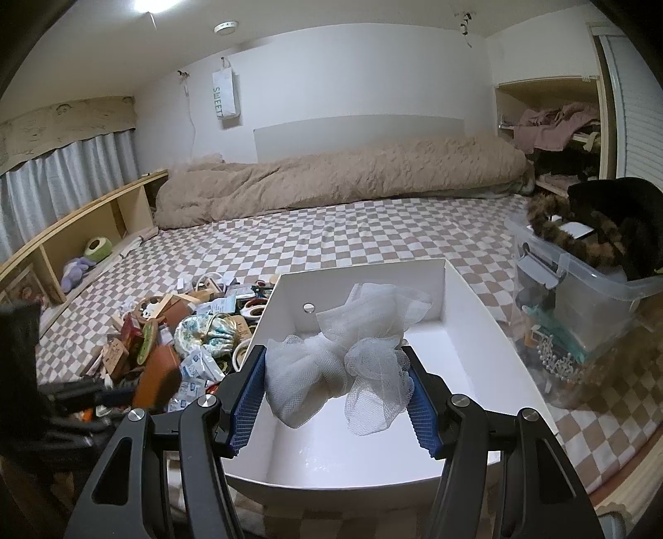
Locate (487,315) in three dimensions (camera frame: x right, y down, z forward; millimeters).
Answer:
(149, 32, 214)

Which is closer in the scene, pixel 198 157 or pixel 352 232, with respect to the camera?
pixel 352 232

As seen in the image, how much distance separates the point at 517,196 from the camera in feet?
3.014

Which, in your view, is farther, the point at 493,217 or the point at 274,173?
the point at 274,173

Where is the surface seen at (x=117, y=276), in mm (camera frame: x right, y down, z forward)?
(-780, -22, 675)

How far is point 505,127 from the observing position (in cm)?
92.8

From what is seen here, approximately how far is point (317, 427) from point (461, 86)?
1558 millimetres

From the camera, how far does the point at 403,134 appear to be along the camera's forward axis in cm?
111.6

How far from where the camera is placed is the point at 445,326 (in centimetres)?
35.6

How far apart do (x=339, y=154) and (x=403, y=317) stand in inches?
43.62

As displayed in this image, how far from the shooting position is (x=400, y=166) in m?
0.957

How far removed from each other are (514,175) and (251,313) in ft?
4.000

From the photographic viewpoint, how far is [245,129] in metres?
1.072

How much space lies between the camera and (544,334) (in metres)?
0.238

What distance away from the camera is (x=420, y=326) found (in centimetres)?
36.9

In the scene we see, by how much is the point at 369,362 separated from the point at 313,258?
1.776 ft

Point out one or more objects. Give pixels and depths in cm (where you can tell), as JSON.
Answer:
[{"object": "wooden shelf", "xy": [83, 231]}, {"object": "white open box", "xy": [463, 314], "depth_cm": 28.2}, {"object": "open closet", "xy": [551, 132]}, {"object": "beige duvet", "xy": [331, 174], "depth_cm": 99.5}, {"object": "clear plastic bin", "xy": [580, 307]}]

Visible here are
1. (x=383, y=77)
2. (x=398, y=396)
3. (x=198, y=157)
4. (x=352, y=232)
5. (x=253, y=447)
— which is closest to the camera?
(x=398, y=396)
